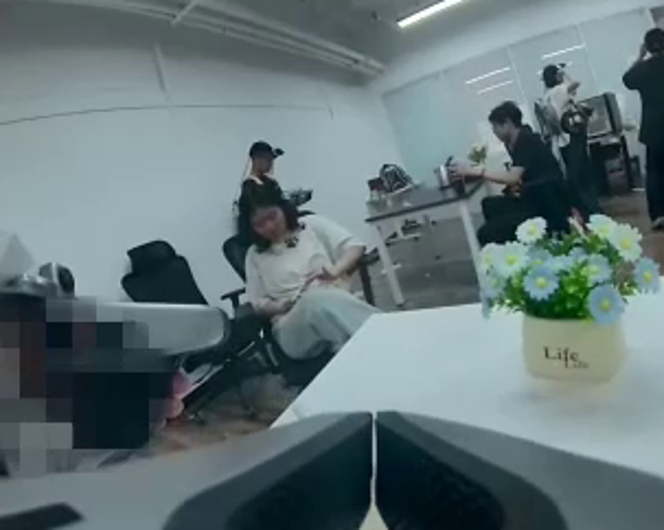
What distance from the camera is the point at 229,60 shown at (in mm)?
2880

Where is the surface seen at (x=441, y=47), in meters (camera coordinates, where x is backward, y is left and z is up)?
(-4.240, -1.597, 3.295)

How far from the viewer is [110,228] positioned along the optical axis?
1.99 meters

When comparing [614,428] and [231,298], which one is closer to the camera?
[614,428]

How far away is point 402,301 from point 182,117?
2.35 m

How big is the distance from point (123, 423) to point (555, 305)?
0.39m

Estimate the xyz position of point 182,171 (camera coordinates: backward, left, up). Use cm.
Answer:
(-243.6, 116.6, 71.0)

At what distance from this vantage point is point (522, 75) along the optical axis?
380.9 centimetres

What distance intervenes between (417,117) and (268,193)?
4.16 m

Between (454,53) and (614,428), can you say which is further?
(454,53)

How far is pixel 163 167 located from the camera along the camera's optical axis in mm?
2322

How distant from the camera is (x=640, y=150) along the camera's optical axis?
2914mm

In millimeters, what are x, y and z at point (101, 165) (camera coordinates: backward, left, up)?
(-1982, 1568, 652)

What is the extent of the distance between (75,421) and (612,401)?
1.454 ft

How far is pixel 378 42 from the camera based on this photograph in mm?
4632

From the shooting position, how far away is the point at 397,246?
3793 millimetres

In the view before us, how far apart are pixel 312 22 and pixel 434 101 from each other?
2.18 m

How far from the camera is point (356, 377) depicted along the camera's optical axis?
0.50 metres

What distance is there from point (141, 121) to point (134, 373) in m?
2.68

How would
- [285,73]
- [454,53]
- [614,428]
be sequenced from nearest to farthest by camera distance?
[614,428], [285,73], [454,53]

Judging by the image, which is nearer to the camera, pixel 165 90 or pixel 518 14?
pixel 165 90

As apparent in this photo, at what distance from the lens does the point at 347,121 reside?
4229 mm

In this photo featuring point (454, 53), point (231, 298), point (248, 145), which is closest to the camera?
point (231, 298)
